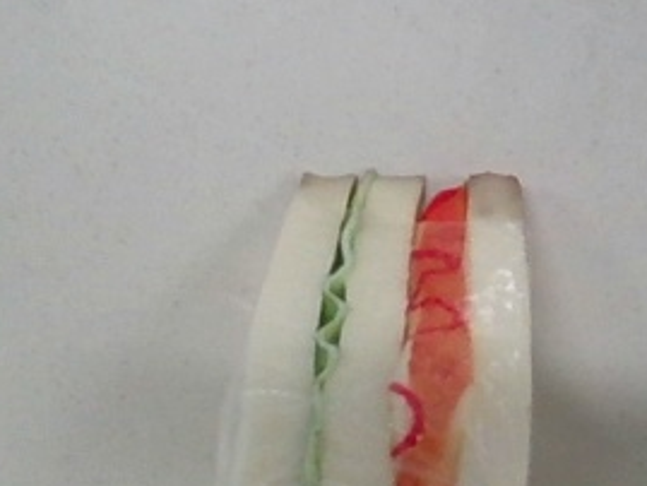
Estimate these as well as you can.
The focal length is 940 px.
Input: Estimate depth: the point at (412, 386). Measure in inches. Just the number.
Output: 5.8
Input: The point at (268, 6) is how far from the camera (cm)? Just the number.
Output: 20.3
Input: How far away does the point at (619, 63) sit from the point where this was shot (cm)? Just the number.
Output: 19.4
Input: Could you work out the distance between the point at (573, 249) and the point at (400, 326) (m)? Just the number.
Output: 0.060
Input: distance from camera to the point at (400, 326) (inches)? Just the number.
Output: 6.1
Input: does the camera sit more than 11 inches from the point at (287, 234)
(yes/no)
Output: no
